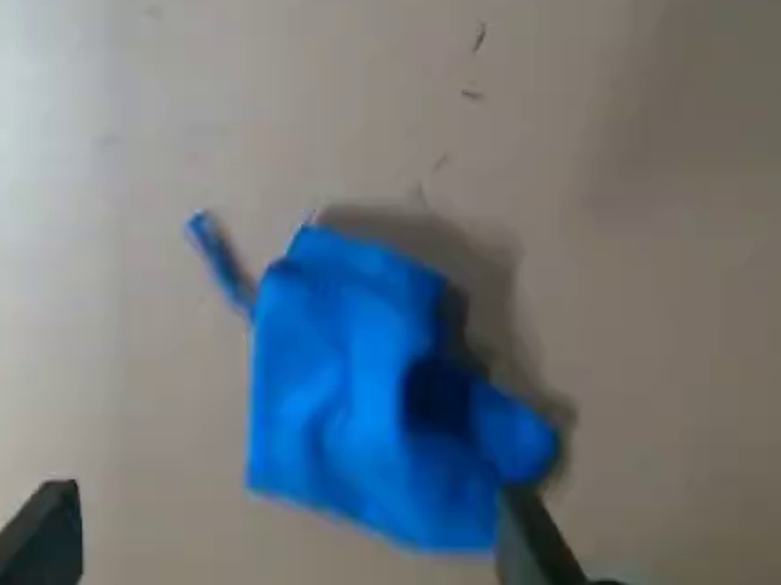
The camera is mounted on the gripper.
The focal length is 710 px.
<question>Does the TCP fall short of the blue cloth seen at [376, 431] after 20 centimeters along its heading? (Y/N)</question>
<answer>N</answer>
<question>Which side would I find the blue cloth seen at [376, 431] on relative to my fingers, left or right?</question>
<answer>right</answer>
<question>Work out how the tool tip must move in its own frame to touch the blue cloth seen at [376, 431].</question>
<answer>right: 2.6 centimeters; down: 3.6 centimeters; forward: 12.4 centimeters</answer>
